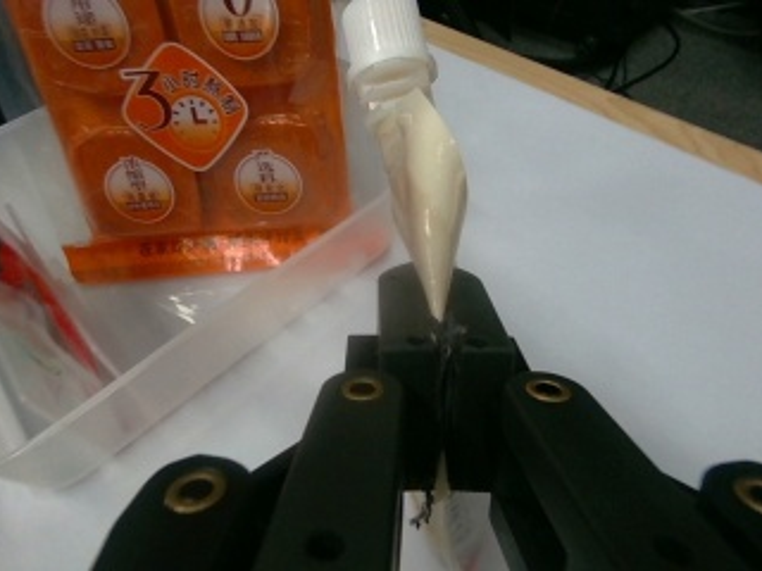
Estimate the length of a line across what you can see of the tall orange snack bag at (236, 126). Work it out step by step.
Real size ≈ 14.2 cm
Edges: (61, 140), (341, 118)
Size in the image = √((341 − 61)² + (140 − 118)²) = 281 px
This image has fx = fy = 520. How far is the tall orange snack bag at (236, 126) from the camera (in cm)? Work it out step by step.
Distance from the camera = focal length × real size / size in the image = 520 × 14.2 / 281 = 26.3 cm
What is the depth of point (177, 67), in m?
0.238
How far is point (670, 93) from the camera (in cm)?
136.6
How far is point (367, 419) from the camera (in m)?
0.064
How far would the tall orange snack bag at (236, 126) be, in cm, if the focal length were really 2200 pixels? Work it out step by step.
Distance from the camera = focal length × real size / size in the image = 2200 × 14.2 / 281 = 111.2 cm
